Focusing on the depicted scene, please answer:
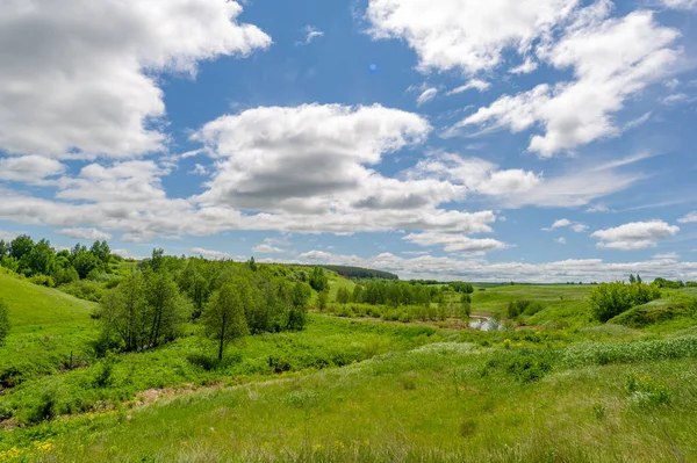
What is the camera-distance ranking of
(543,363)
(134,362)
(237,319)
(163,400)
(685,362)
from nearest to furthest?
(685,362)
(543,363)
(163,400)
(134,362)
(237,319)

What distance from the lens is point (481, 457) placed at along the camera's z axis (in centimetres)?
498

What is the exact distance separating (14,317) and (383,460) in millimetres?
67149

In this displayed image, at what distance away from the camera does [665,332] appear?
34875 mm

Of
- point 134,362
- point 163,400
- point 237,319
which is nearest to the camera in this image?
point 163,400

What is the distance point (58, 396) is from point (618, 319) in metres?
60.6

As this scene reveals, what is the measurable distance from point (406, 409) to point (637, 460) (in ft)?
41.3

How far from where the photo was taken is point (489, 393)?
16.5 m

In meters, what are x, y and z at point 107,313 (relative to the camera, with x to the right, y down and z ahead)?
(-29.79, 10.19, 43.50)

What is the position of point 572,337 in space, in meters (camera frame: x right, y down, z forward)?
(22.63, 10.70, 35.62)

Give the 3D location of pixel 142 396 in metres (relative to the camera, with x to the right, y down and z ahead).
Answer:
(-16.93, 13.55, 28.91)

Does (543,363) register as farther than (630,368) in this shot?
Yes

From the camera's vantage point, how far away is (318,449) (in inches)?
237

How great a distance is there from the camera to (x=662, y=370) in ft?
44.7

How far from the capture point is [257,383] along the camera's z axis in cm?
2917

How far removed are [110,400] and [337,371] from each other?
1754 cm

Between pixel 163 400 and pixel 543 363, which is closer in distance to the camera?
pixel 543 363

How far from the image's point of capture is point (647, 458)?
5.10m

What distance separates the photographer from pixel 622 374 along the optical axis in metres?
14.3

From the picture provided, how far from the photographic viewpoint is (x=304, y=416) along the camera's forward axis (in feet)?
56.3

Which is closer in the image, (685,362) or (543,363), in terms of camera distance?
(685,362)

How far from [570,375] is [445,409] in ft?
19.9

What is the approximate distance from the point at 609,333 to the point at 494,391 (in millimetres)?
26003
